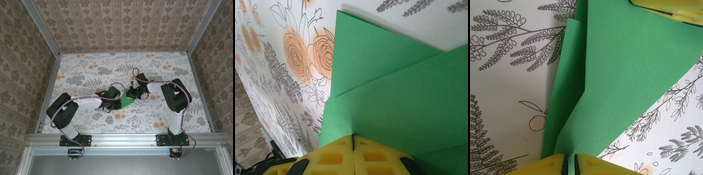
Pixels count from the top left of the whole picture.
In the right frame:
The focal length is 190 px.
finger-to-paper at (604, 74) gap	4.7 centimetres.
